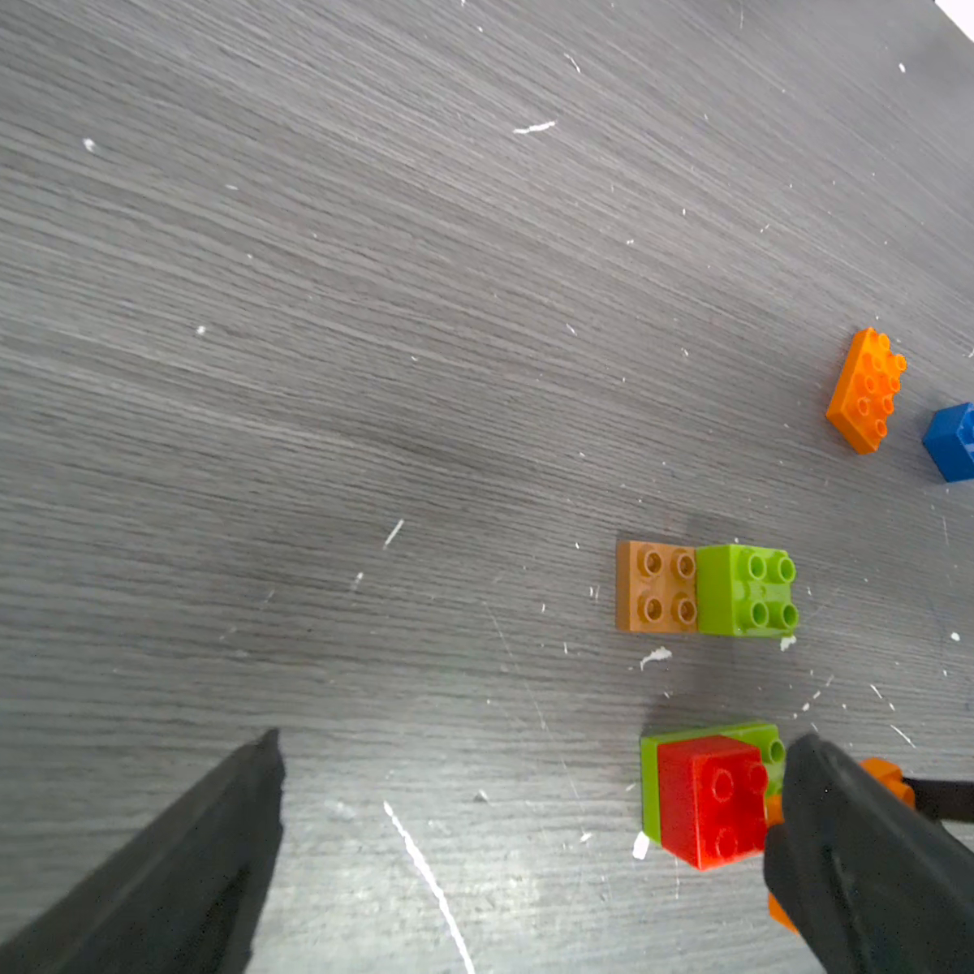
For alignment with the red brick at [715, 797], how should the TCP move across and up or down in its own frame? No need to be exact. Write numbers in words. right: six centimetres; down: eight centimetres
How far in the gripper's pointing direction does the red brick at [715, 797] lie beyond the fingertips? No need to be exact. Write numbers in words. five centimetres
